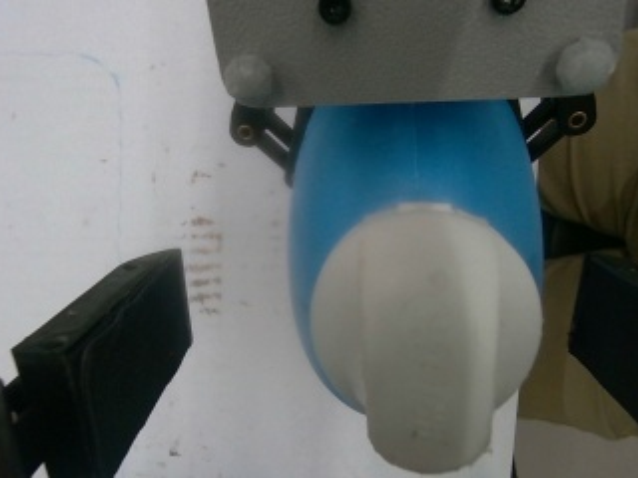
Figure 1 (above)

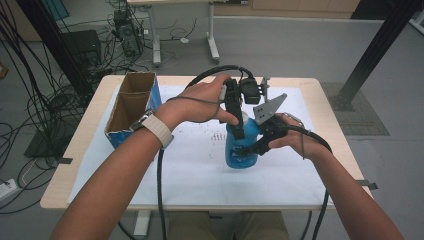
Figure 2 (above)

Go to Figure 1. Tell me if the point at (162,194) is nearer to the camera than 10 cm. No
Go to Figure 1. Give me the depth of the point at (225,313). About 32.3 cm from the camera.
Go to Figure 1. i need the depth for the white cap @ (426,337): Approximately 6.4 cm.
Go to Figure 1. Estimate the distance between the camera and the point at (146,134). Somewhere near 31.7 cm.
